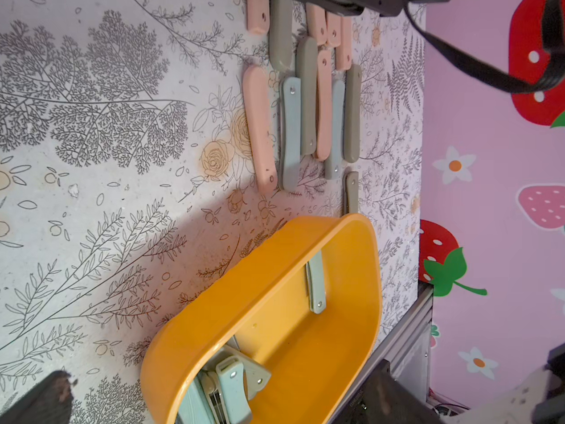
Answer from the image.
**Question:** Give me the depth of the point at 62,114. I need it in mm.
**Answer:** 149mm

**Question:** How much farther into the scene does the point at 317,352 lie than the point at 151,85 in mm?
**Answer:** 153mm

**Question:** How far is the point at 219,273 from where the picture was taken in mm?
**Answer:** 254mm

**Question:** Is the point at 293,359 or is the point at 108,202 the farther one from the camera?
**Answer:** the point at 293,359

